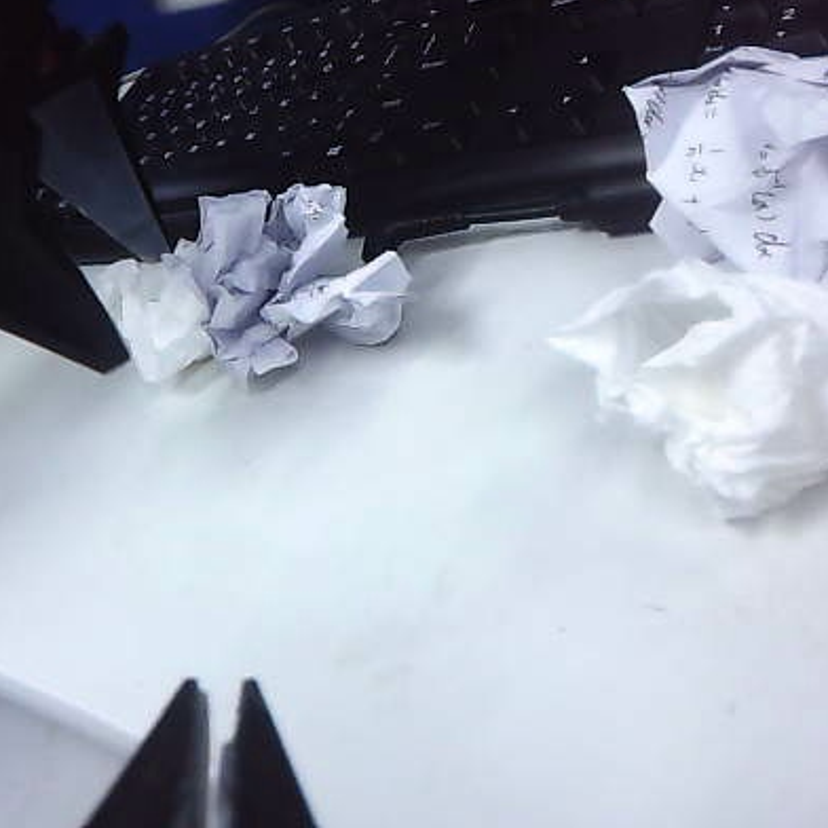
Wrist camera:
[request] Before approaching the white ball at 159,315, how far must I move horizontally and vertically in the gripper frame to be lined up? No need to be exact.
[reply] 4 cm to the left and 8 cm down
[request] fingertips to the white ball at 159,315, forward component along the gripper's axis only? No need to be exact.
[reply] 20 cm
